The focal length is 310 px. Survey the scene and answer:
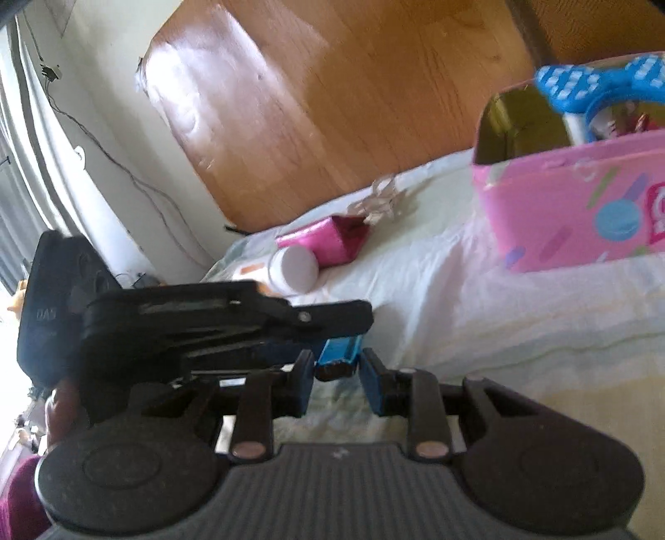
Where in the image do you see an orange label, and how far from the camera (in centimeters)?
[252,269], 33.9 centimeters

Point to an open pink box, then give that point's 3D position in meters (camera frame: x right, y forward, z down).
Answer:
(561, 220), at (0.119, 0.133, -0.035)

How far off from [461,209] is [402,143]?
0.777 ft

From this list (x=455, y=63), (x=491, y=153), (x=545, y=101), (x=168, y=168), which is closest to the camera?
(x=491, y=153)

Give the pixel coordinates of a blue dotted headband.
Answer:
(581, 87)

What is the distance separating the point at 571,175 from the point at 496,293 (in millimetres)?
84

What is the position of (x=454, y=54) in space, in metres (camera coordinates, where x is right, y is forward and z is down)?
(0.160, 0.324, -0.328)

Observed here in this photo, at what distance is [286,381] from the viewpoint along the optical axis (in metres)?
0.095

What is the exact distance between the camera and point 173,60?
0.457 metres

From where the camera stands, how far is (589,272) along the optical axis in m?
0.133

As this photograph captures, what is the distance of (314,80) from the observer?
417 millimetres

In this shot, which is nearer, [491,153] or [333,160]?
[491,153]

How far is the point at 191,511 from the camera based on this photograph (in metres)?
0.037

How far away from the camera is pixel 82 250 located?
0.401 feet

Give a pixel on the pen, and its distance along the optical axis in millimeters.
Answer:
(338, 352), 154 millimeters

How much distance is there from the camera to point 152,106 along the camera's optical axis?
1.865 feet

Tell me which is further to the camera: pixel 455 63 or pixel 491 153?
pixel 455 63

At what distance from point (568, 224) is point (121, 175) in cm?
98.8

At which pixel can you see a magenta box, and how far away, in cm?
(324, 240), 32.5 cm

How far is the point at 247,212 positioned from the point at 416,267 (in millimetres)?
546

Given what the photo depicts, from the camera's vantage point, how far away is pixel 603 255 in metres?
0.129

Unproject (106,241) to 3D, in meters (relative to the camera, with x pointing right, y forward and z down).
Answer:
(-0.778, 0.800, -0.149)
